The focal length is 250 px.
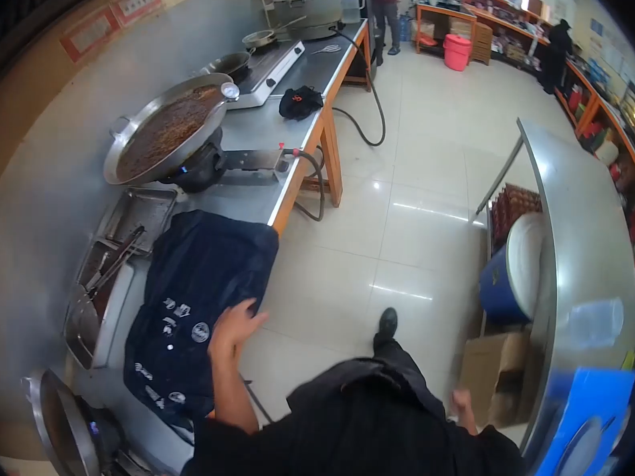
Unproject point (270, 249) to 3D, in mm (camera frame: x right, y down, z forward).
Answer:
(-139, 35, 726)

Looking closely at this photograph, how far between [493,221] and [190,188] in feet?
5.527

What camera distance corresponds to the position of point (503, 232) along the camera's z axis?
1.120 m

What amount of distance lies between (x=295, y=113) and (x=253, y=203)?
0.436 metres

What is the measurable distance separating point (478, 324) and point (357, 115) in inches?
82.81

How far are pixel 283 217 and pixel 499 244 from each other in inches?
48.56

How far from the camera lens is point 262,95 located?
1009 millimetres

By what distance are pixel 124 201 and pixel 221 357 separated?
100.8 cm

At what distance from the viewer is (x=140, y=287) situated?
729 mm

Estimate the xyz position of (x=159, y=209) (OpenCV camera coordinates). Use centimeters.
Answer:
(-70.3, -13.2, 93.7)

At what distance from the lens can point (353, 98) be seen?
2.334 m

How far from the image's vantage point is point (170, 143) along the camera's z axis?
63.6 cm

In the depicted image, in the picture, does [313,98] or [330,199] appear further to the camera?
[330,199]

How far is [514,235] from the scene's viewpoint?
80.3 cm

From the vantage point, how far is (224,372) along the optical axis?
365 mm

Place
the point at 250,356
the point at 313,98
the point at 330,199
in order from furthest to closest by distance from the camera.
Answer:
the point at 330,199, the point at 250,356, the point at 313,98

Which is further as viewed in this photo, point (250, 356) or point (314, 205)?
point (314, 205)

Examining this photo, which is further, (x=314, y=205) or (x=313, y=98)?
(x=314, y=205)

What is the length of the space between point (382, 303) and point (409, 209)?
0.726 metres

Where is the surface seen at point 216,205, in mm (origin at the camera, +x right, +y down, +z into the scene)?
(-362, -119, 827)

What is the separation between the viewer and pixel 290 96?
90.8cm

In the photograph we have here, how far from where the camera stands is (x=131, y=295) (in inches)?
28.56

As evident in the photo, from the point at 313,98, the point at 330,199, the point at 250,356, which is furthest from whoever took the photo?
the point at 330,199
